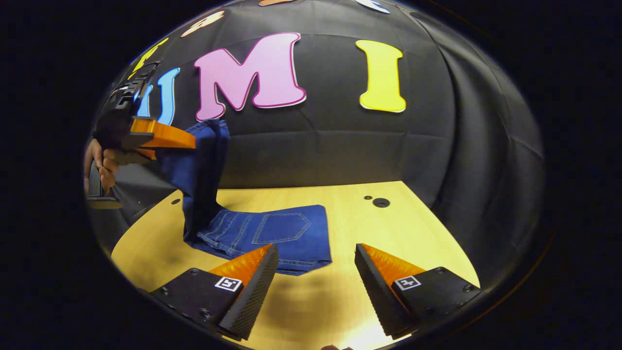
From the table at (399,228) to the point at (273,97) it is 50.6 cm.
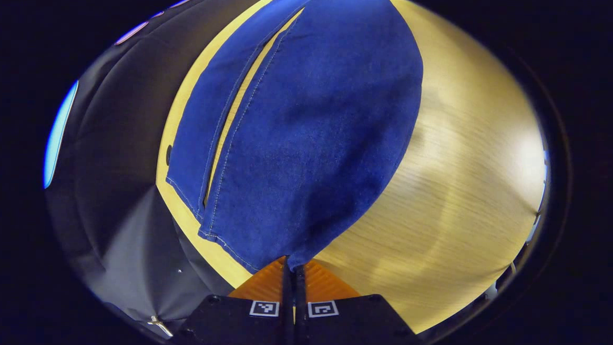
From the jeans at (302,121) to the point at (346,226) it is 9.9 cm.
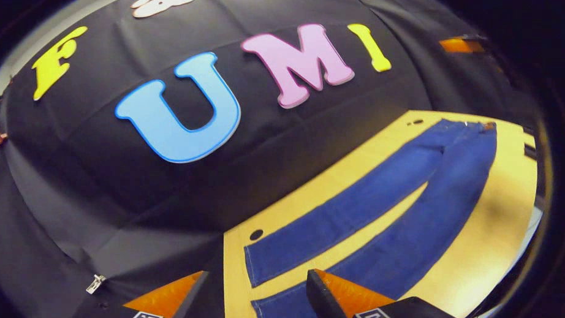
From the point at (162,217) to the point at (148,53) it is 68.3 cm.
